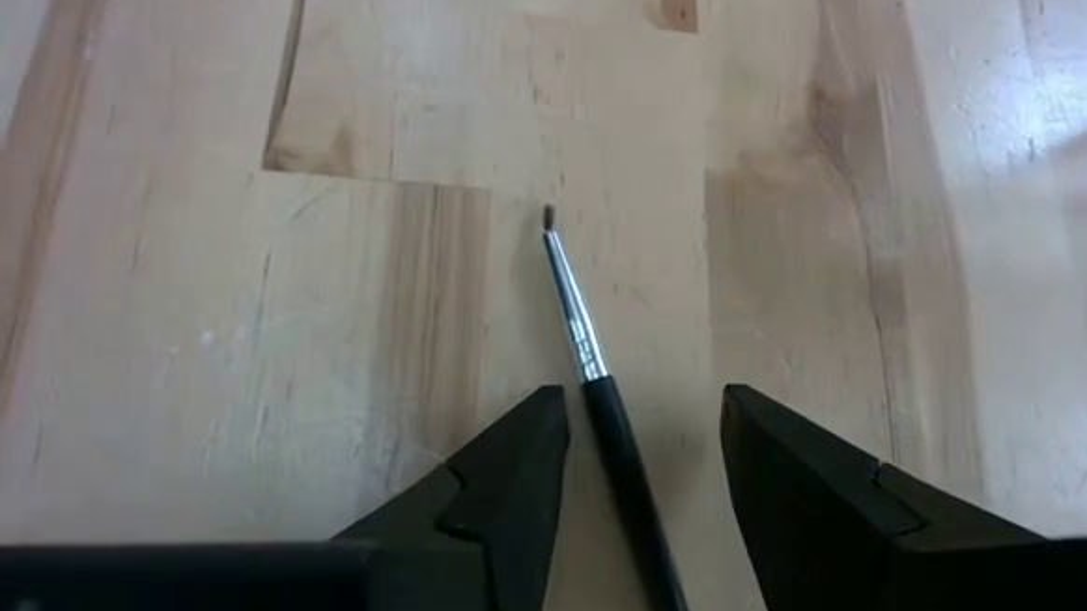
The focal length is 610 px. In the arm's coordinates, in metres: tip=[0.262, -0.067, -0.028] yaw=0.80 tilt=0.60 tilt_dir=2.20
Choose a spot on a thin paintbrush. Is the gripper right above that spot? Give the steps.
Thin paintbrush: at (604, 402)
Where the gripper would land: (647, 425)
Offset right in the picture: about -0.008 m
Offset up in the picture: about 0.003 m
Picture right, in the arm's axes = (cos(yaw), sin(yaw)) = (cos(0.80), sin(0.80)) = (0.697, 0.717)
Picture up, in the arm's axes = (-sin(yaw), cos(yaw)) = (-0.717, 0.697)
Move = offset right * picture right + offset up * picture up = -0.008 * (0.697, 0.717) + 0.003 * (-0.717, 0.697) = (-0.008, -0.004) m
Goal = tip + move = (0.262, -0.067) + (-0.008, -0.004) = (0.254, -0.071) m
Length of the move = sqrt((-0.008)^2 + (-0.004)^2) = 0.009 m
Lined up (within 0.02 m)? 0.009 < 0.02, so yes
